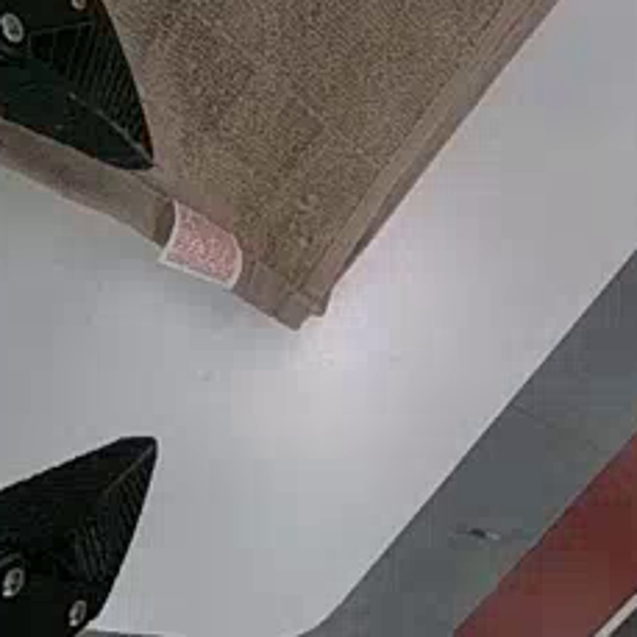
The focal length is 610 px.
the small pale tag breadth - 2 centimeters
